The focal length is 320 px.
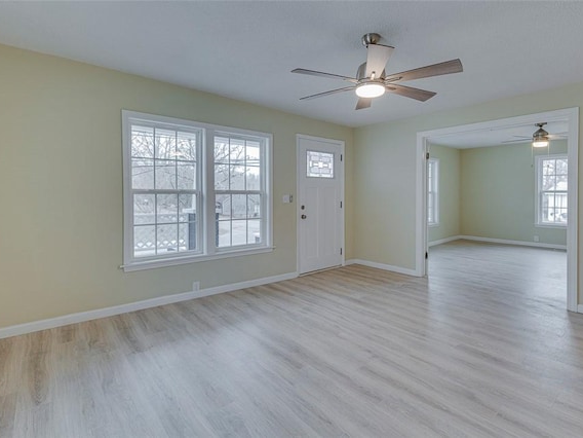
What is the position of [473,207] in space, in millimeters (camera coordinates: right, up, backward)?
(5130, 330, -8842)

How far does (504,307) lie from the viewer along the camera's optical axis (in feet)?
11.8

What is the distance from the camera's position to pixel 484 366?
237 centimetres

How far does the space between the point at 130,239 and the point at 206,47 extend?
2130mm

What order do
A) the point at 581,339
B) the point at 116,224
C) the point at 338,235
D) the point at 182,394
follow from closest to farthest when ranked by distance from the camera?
the point at 182,394 → the point at 581,339 → the point at 116,224 → the point at 338,235

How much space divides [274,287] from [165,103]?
273 centimetres

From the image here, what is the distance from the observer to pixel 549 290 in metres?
4.23

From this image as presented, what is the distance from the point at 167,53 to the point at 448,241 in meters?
8.20

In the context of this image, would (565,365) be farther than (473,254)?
No

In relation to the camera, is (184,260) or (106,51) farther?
(184,260)

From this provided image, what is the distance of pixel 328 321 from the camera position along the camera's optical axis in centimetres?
330

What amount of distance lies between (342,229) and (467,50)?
3556 millimetres

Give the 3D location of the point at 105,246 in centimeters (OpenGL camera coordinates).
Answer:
(-195, -29, -342)

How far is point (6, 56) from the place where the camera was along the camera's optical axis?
2897 mm

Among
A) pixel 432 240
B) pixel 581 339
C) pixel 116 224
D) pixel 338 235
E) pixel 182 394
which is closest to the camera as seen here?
pixel 182 394

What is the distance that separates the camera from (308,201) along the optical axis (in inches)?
208

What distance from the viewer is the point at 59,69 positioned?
3.13 metres

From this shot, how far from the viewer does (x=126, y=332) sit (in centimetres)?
305

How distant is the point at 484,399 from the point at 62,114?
13.9 ft

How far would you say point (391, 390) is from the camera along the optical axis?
6.91 feet

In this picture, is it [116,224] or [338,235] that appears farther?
[338,235]

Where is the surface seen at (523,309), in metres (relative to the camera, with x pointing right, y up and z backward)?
(2.62, -1.02, -3.53)

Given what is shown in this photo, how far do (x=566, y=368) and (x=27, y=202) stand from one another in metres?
4.70
